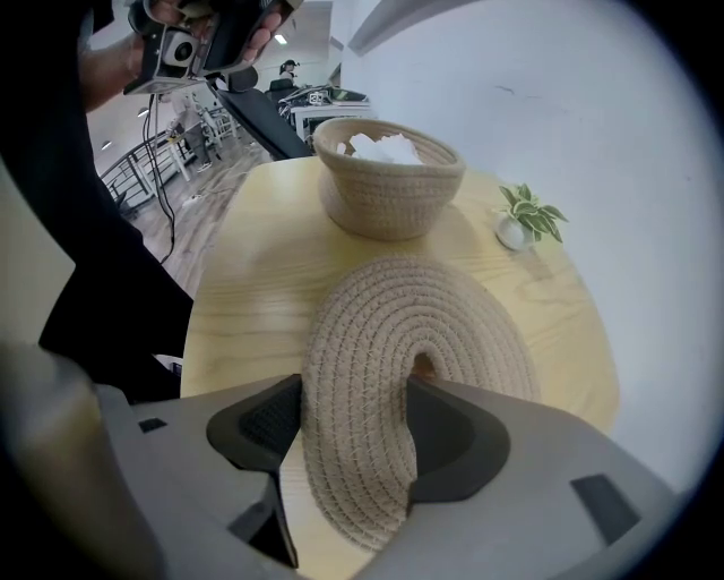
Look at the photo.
Estimate the distance between the camera and point 313,193. In cm, please. A rough figure will do.
23 cm
What depth would a depth sensor at the camera report for the worktop @ 259,283? In cm, please. A rough figure will do.
16 cm
